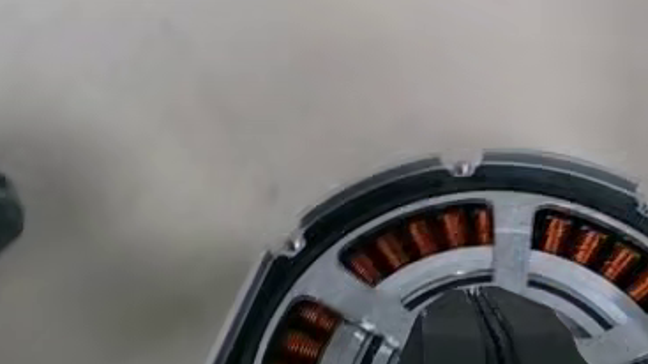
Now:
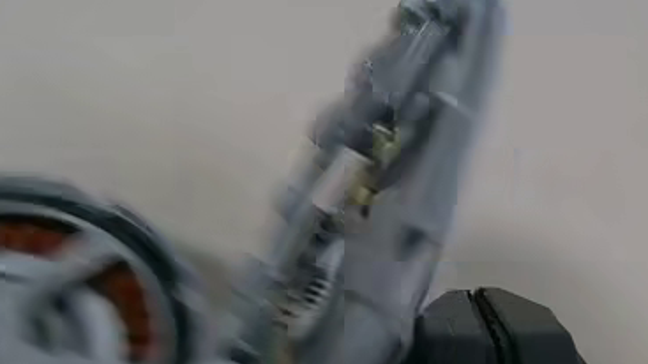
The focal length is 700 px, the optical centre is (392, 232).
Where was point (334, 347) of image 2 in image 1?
moved
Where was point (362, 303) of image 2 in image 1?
moved
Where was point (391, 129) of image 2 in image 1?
moved
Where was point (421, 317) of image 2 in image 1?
on the gripper
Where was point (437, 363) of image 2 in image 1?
on the gripper
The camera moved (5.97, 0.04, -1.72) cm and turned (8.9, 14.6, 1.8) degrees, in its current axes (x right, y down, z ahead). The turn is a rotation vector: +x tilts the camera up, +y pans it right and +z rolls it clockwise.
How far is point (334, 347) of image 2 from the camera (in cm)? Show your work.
Same point in image 1: it moved, so can't triangulate
Depth by eye ≈ 7.4 cm
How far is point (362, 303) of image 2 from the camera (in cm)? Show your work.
Same point in image 1: it moved, so can't triangulate
Depth by eye ≈ 7.6 cm
